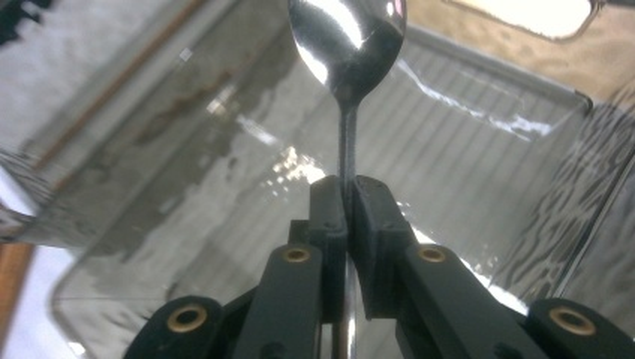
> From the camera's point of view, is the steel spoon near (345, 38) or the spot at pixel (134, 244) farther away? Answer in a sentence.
The spot at pixel (134, 244) sits farther back.
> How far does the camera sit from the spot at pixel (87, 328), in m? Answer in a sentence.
It's about 0.135 m away.
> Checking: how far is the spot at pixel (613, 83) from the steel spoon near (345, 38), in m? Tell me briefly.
Roughly 0.182 m.
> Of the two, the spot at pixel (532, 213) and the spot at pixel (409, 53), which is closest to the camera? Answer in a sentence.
The nearer one is the spot at pixel (532, 213).
